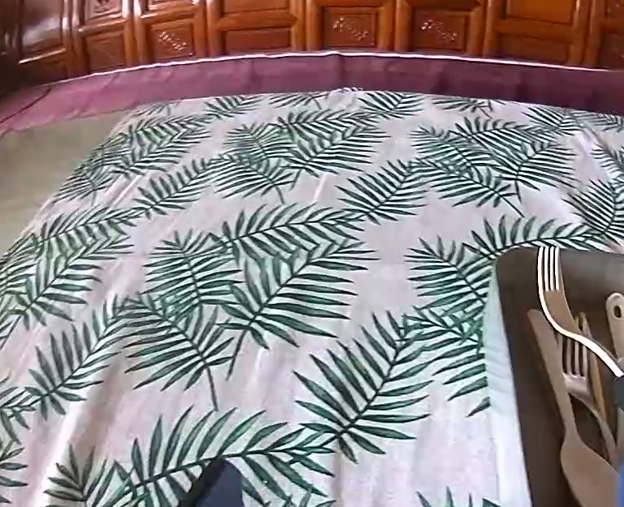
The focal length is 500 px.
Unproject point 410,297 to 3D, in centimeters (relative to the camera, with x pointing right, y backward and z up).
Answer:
(6.7, -33.6, -3.0)

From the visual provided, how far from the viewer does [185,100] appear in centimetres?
67.0

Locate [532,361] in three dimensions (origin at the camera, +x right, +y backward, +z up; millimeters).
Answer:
(128, -266, -62)

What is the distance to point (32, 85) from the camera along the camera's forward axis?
1.362 metres

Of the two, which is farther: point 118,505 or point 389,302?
point 389,302

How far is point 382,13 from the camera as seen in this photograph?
1145 millimetres

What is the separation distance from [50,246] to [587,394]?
1.520ft

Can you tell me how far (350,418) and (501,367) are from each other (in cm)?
9.0

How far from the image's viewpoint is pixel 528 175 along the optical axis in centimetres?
45.1

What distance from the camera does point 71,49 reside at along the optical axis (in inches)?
51.24

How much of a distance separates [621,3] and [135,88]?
1.217 m

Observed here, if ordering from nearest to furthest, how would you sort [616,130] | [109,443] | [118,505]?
[118,505] → [109,443] → [616,130]

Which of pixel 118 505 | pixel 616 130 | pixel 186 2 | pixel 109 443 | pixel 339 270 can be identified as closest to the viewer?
pixel 118 505

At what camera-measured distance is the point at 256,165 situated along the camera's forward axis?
1.631 ft

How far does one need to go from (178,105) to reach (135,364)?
45.3 centimetres

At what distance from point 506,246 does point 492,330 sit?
0.473ft

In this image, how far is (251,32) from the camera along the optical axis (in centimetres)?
122.3

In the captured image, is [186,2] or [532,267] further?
[186,2]

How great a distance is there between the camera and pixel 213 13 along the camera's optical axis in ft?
3.977

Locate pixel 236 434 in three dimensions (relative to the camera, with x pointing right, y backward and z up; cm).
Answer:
(-4.5, -26.6, -9.9)

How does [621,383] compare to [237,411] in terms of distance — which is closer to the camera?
[621,383]

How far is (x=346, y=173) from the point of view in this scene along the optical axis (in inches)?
18.63

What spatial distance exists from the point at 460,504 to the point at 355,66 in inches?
39.18
